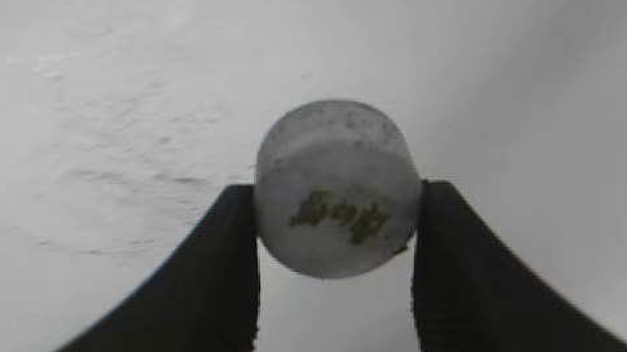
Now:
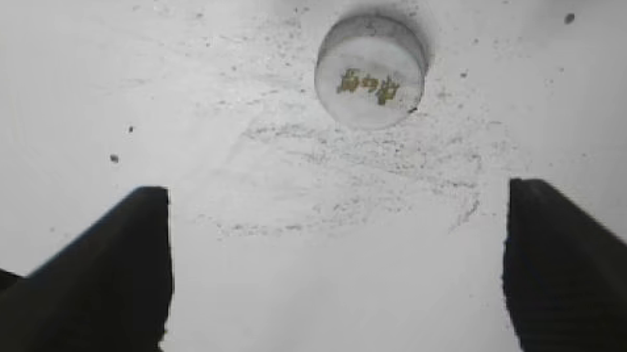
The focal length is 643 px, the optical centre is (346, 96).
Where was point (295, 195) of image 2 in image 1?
[97, 227]
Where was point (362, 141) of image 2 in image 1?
[164, 199]
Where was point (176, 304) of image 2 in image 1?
out of view
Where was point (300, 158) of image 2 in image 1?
[111, 200]
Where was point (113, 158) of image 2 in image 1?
out of view
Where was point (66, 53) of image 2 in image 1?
out of view
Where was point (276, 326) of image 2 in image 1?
[45, 331]
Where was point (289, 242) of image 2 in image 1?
[80, 263]
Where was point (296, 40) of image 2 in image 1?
[136, 115]
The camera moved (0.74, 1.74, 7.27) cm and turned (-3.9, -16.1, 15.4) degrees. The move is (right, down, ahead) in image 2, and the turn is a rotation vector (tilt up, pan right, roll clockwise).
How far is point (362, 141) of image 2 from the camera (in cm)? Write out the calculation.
In image 1: (164, 199)
Lens distortion: small
With the camera's turn undone = (164, 199) rotated by (3.9, 16.1, -15.4) degrees = (375, 171)
Shift in y = 171 − 141 = 30 px
Pixels from centre = 171 − 96 = 75 px
Depth = (focal length × move down − pixels from centre × move ahead) ÷ shift = (643 × 1.74 − 75 × 7.27) ÷ 30 = (1118.82 − 545.25) ÷ 30 = 573.57 ÷ 30 = 19.1 cm
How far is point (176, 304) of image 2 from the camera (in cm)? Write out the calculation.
In image 1: out of view, so can't triangulate
Estimated depth ≈ 23.6 cm
